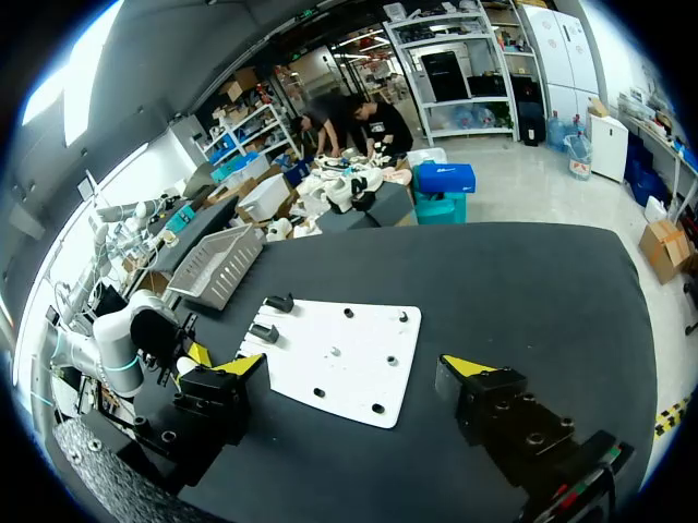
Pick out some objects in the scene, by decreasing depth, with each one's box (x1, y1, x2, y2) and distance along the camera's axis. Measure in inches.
1. white storage bin: [239, 173, 290, 221], 66.4 in
2. white storage bin: [407, 148, 448, 168], 56.2 in
3. blue box: [418, 163, 476, 193], 45.4 in
4. gray plastic basket: [168, 224, 263, 311], 26.7 in
5. white plastic board: [240, 300, 421, 428], 10.9 in

